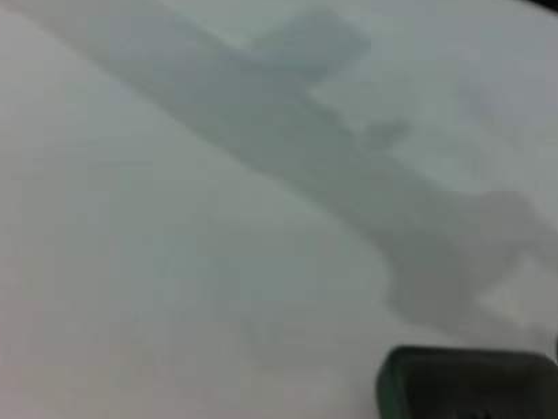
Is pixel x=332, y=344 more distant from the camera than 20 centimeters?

Yes

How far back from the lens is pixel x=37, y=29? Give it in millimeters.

Roughly 372 millimeters

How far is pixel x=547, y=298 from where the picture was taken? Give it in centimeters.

Roughly 32.4 centimeters

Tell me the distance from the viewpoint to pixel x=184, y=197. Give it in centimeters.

Roughly 31.9 centimeters

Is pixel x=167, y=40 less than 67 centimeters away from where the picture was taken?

Yes

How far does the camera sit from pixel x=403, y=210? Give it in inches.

Roughly 13.4 inches

